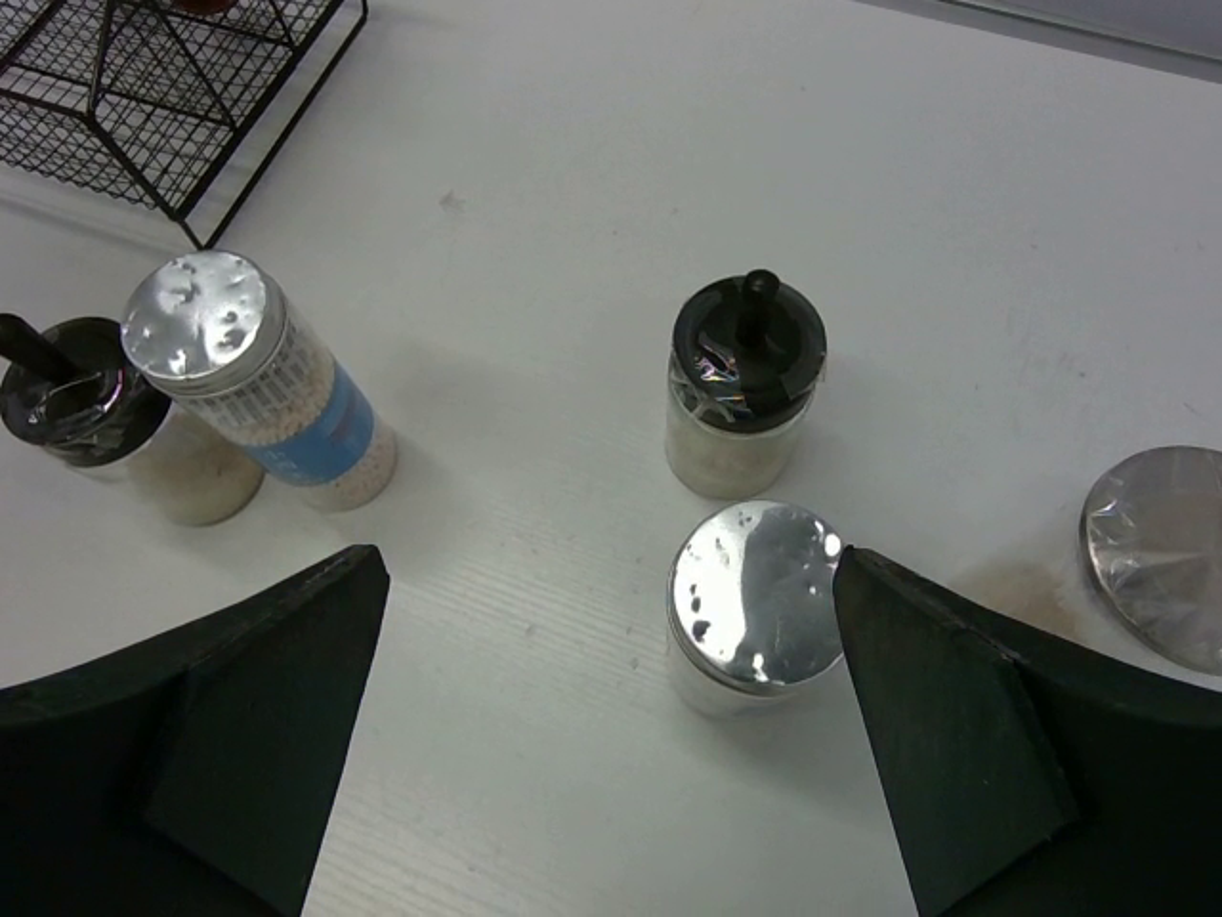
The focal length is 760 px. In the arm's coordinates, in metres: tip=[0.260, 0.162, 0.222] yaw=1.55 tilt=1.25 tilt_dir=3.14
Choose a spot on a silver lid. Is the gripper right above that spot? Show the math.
Silver lid: pixel (753, 612)
Where the gripper would land: (639, 684)
Offset right in the image ≈ 0.037 m
Offset up in the image ≈ 0.005 m
Image right, in the arm's axes = (cos(yaw), sin(yaw)) = (cos(1.55), sin(1.55)) = (0.021, 1.000)
Image up, in the arm's axes = (-sin(yaw), cos(yaw)) = (-1.000, 0.021)
Move = offset right × image right + offset up × image up = 0.037 × (0.021, 1.000) + 0.005 × (-1.000, 0.021) = (-0.004, 0.037) m
Goal = tip + move = (0.260, 0.162) + (-0.004, 0.037) = (0.256, 0.199) m
Distance to move = √((-0.004)² + 0.037²) = 0.037 m
Lined up (within 0.02 m)? 0.037 ≥ 0.02, so no
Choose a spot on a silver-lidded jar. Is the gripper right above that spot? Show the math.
Silver-lidded jar: pixel (214, 333)
Where the gripper would land: (639, 684)
Offset right in the image ≈ -0.148 m
Offset up in the image ≈ 0.107 m
Image right, in the arm's axes = (cos(yaw), sin(yaw)) = (cos(1.55), sin(1.55)) = (0.021, 1.000)
Image up, in the arm's axes = (-sin(yaw), cos(yaw)) = (-1.000, 0.021)
Move = offset right × image right + offset up × image up = -0.148 × (0.021, 1.000) + 0.107 × (-1.000, 0.021) = (-0.110, -0.146) m
Goal = tip + move = (0.260, 0.162) + (-0.110, -0.146) = (0.150, 0.016) m
Distance to move = √((-0.110)² + (-0.146)²) = 0.183 m
Lined up (within 0.02 m)? 0.183 ≥ 0.02, so no
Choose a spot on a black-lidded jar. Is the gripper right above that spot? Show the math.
Black-lidded jar: pixel (749, 348)
Where the gripper would land: (639, 684)
Offset right in the image ≈ 0.048 m
Offset up in the image ≈ 0.113 m
Image right, in the arm's axes = (cos(yaw), sin(yaw)) = (cos(1.55), sin(1.55)) = (0.021, 1.000)
Image up, in the arm's axes = (-sin(yaw), cos(yaw)) = (-1.000, 0.021)
Move = offset right × image right + offset up × image up = 0.048 × (0.021, 1.000) + 0.113 × (-1.000, 0.021) = (-0.112, 0.050) m
Goal = tip + move = (0.260, 0.162) + (-0.112, 0.050) = (0.148, 0.212) m
Distance to move = √((-0.112)² + 0.050²) = 0.123 m
Lined up (within 0.02 m)? 0.123 ≥ 0.02, so no
